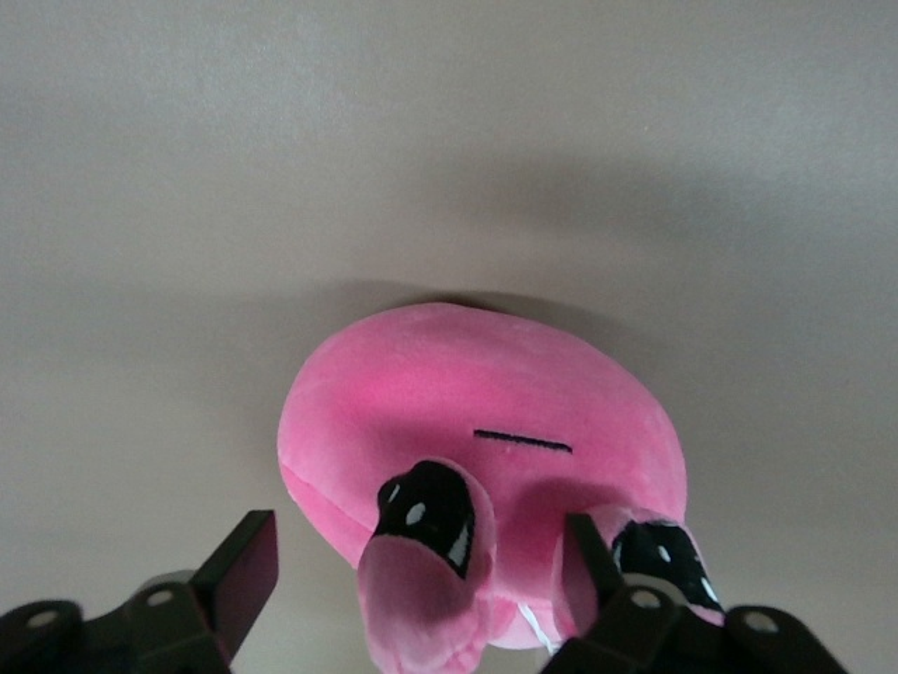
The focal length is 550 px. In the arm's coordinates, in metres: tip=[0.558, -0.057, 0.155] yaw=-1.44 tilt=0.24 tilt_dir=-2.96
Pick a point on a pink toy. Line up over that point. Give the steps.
Pink toy: pixel (446, 428)
Spot straight below the gripper: (419, 548)
Offset right in the image ≈ 0.009 m
Offset up in the image ≈ 0.020 m
Image right, in the arm's axes = (cos(yaw), sin(yaw)) = (cos(-1.44), sin(-1.44)) = (0.130, -0.991)
Image up, in the arm's axes = (-sin(yaw), cos(yaw)) = (0.991, 0.130)
Move = offset right × image right + offset up × image up = 0.009 × (0.130, -0.991) + 0.020 × (0.991, 0.130) = (0.021, -0.006) m
Target = tip + move = (0.558, -0.057) + (0.021, -0.006) = (0.579, -0.063) m
Distance to move = √(0.021² + (-0.006)²) = 0.022 m
Lined up to begin with (within 0.02 m)? 0.022 ≥ 0.02, so no
